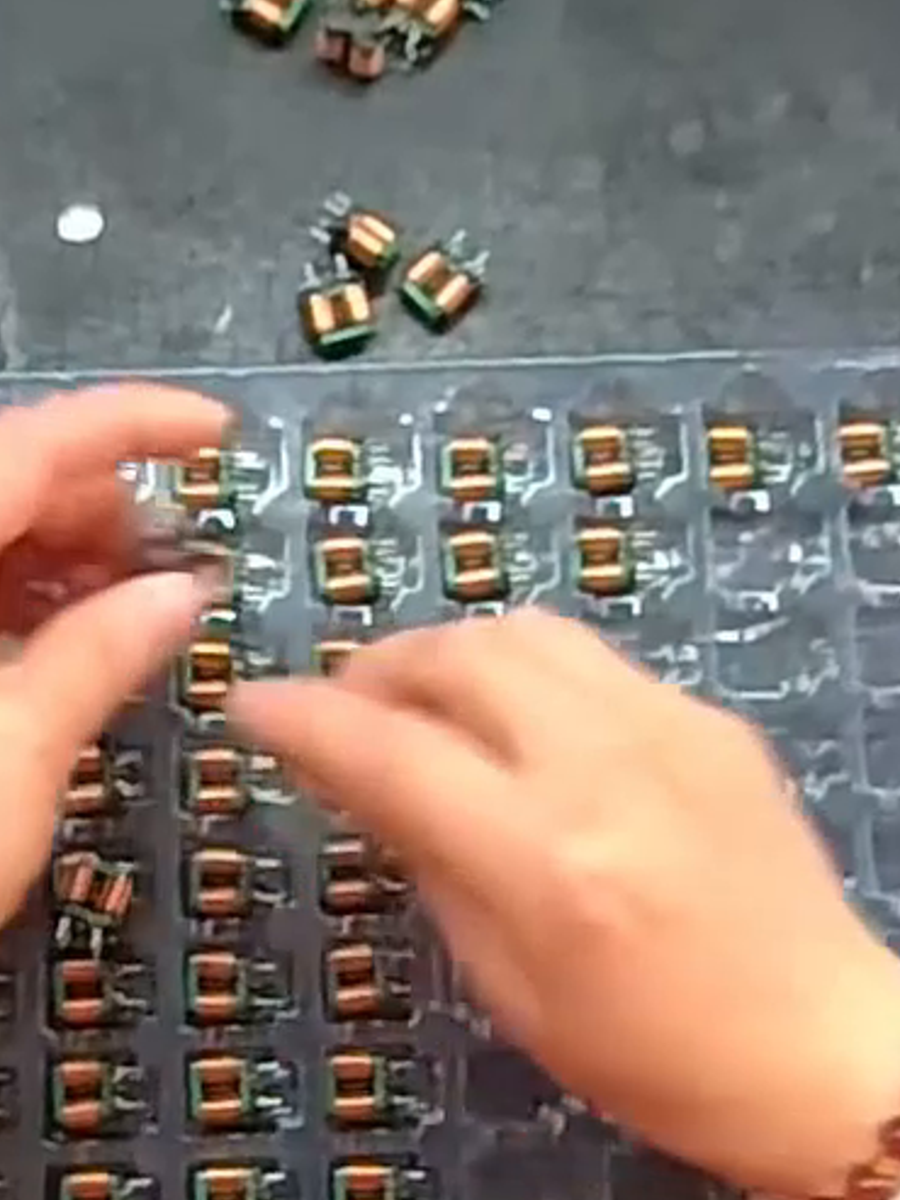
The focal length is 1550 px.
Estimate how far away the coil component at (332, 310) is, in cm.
37.6
